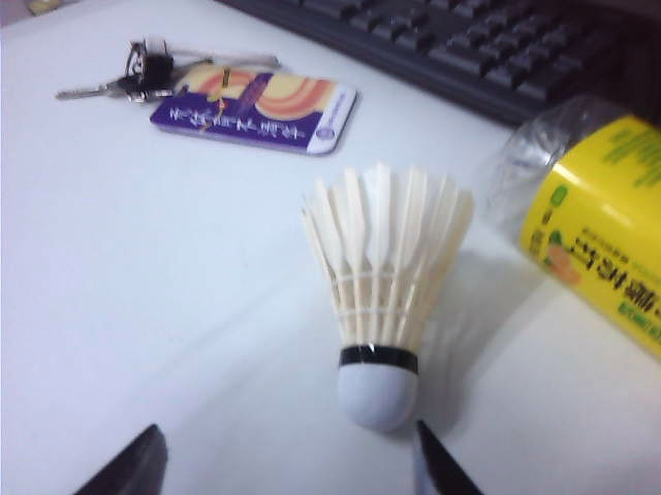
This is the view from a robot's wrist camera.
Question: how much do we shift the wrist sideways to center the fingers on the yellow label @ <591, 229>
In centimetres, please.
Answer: Approximately 9.4 cm right.

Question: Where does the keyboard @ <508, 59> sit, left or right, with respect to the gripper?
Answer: Right, as far as I can tell.

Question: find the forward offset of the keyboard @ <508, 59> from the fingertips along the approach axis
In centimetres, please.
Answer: 21.4 cm ahead.

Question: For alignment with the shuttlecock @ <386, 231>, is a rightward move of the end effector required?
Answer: Yep

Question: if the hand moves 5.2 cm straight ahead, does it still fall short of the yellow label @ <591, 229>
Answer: Yep

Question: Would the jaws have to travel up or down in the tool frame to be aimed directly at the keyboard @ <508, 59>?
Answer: You'd move up.

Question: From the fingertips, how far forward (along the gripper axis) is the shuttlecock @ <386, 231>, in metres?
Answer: Looks like 0.077 m.

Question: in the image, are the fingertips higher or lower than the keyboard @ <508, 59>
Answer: The fingertips are lower in the image.

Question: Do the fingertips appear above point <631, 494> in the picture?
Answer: Yep.

